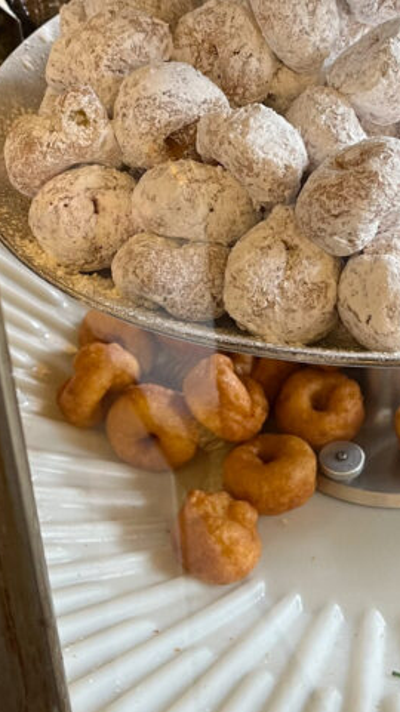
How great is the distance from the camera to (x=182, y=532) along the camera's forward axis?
23.7 inches

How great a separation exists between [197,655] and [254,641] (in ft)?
0.09

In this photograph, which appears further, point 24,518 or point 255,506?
point 255,506

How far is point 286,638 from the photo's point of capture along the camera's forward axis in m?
0.56

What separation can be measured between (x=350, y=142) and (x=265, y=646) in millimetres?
279

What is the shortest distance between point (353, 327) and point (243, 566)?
130 mm

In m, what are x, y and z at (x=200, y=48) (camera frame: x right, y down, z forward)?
(0.00, -0.19, 0.73)

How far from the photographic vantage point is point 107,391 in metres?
0.69

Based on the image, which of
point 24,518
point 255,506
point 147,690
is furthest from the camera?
point 255,506

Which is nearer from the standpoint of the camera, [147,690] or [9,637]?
[9,637]

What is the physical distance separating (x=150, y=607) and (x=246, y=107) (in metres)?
0.28

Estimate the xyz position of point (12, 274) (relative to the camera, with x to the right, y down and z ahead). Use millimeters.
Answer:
(-94, -41, 619)

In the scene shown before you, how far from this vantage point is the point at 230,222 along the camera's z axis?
68cm

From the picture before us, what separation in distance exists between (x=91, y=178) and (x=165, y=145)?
0.05 metres

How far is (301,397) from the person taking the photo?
0.73m

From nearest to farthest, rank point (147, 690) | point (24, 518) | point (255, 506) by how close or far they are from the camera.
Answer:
1. point (24, 518)
2. point (147, 690)
3. point (255, 506)

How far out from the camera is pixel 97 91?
2.42 feet

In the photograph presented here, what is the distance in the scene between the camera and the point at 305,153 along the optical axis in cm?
68

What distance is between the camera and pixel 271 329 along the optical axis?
0.62 meters

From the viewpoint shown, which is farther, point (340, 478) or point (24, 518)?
point (340, 478)

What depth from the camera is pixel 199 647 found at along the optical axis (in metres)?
0.56

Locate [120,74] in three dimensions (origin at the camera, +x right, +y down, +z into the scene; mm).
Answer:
(-49, -172, 739)

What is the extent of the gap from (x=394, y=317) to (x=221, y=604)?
159 millimetres
